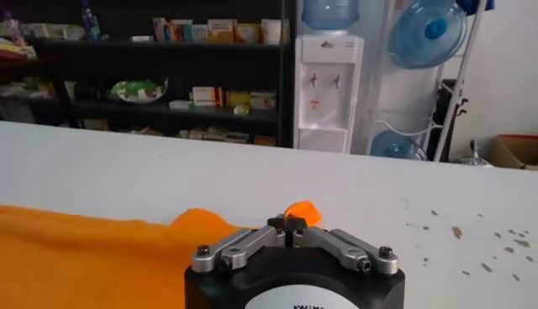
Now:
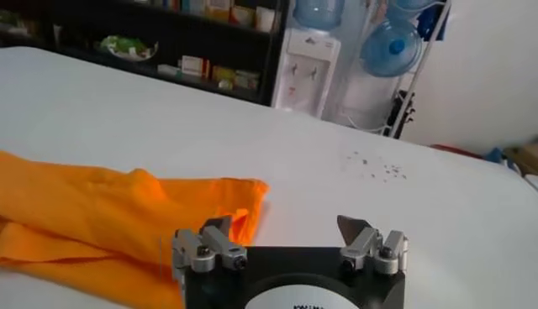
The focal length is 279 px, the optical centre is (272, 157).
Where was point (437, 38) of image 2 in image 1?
[486, 7]
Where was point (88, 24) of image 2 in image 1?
[100, 74]
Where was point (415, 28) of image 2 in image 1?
[454, 1]
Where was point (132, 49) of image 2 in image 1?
[141, 91]
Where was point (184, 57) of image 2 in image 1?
[194, 89]
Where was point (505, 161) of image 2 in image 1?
out of view
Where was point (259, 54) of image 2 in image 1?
[272, 71]
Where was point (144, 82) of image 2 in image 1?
[113, 142]
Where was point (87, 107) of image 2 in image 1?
[10, 204]
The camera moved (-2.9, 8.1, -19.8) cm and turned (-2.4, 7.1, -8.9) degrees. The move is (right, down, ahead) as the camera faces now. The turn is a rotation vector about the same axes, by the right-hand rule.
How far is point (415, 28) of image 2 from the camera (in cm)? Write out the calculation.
Match in image 1: (454, 1)
Lens distortion: small
Without the rotation = (454, 1) rotated by (2.4, -7.1, 8.9) degrees = (432, 24)
Shift in x = 432 - 415 = 17 px
Pixels from centre = 432 - 272 = 160 px
Depth = (focal length * move right - pixels from centre * move ahead) / shift = (279 * (-2.9) - 160 * (-19.8)) / 17 = (-809.1 - (-3168)) / 17 = 2358.9 / 17 = 138.8 cm
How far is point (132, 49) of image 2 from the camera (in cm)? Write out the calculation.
Match in image 1: (141, 91)
Lens distortion: small
Without the rotation = (141, 91) rotated by (2.4, -7.1, 8.9) degrees = (108, 50)
Shift in x = 108 - 132 = -24 px
Pixels from centre = 108 - 272 = -164 px
Depth = (focal length * move right - pixels from centre * move ahead) / shift = (279 * (-2.9) - (-164) * (-19.8)) / (-24) = (-809.1 - 3247.2) / (-24) = -4056.3 / (-24) = 169.0 cm
